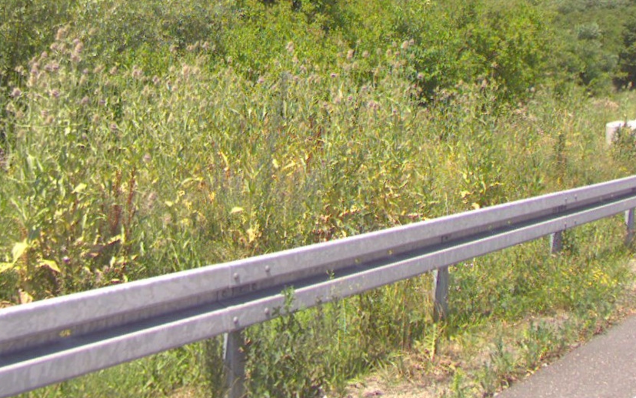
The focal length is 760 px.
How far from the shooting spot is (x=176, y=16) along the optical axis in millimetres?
15214

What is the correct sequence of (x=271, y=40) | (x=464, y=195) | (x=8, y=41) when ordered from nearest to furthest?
(x=464, y=195) → (x=8, y=41) → (x=271, y=40)

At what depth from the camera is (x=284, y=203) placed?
276 inches

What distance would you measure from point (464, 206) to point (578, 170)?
453 centimetres

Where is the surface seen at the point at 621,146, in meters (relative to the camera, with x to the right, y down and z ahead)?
(6.09, -1.13, 17.58)

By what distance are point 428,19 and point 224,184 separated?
1480 centimetres

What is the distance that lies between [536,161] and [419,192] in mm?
3440

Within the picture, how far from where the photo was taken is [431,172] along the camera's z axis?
31.3 feet

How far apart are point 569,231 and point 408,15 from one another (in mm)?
13437

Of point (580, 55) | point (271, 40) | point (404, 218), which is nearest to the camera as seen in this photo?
point (404, 218)

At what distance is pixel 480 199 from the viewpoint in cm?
962

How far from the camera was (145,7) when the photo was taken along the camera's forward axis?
48.7 feet

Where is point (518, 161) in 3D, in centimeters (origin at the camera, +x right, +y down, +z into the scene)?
(264, -54, 1129)

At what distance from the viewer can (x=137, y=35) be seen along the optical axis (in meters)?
16.0

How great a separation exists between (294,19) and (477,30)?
730cm

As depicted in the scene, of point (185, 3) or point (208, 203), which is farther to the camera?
point (185, 3)

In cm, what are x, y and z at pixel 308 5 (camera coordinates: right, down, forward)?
(-21, -484, 2008)

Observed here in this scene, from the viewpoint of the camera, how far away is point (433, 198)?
9246 mm

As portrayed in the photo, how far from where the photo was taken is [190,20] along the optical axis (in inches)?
659

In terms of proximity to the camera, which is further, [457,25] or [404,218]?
[457,25]

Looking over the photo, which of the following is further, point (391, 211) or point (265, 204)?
point (391, 211)

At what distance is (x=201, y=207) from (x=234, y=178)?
0.54 m

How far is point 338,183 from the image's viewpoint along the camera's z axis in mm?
7516
